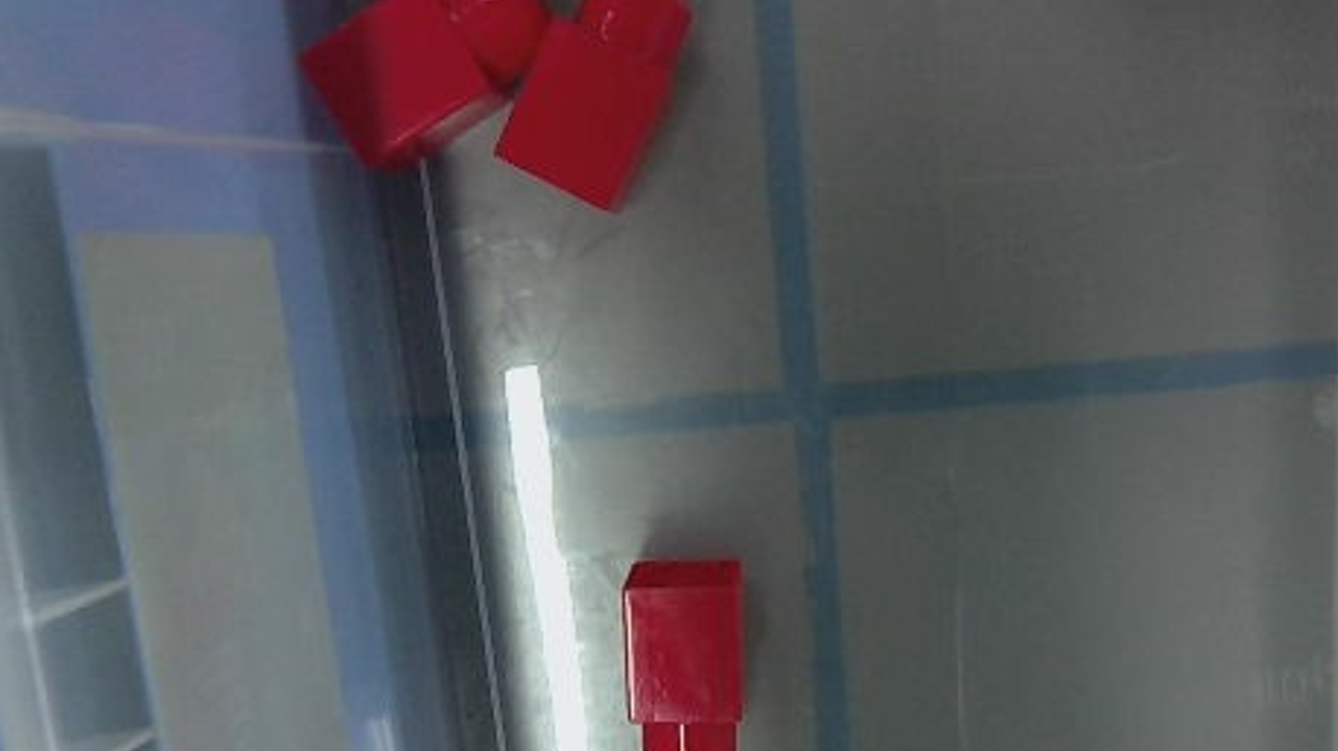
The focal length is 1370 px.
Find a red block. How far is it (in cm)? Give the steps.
Pixel: (682, 664)
Opposite edges: (626, 670), (743, 670)
Size in pixels = 743 − 626 = 117 px
Physical size ≈ 3.2 cm
Distance = focal length × physical size / size in pixels = 1370 × 3.2 / 117 = 37.5 cm
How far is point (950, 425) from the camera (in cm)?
38.8
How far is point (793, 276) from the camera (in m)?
0.376
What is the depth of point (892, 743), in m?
0.415
